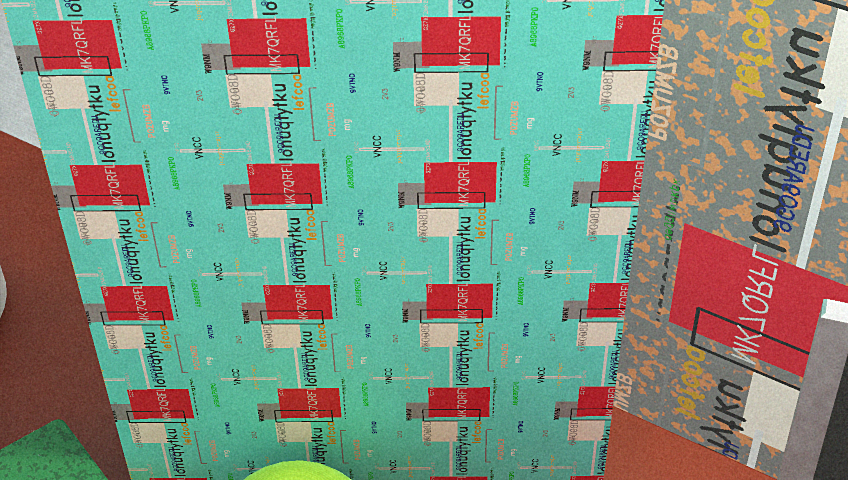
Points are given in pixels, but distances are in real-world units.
What distance is there between the spot at x=247, y=418 and the spot at x=808, y=471?
216 mm.
How much farther from the viewer is the spot at x=121, y=244 than the spot at x=808, y=471?
61 mm.
How far into the scene is the spot at x=308, y=386, counting from the camera?
518 mm.
what is distance between the spot at x=121, y=244 and the spot at x=308, y=386
93 mm.
Compare the depth of the spot at x=527, y=137 and the spot at x=451, y=413; which is closer to the camera?
The spot at x=527, y=137.
what is distance of the spot at x=60, y=170 to the camera
443 mm.
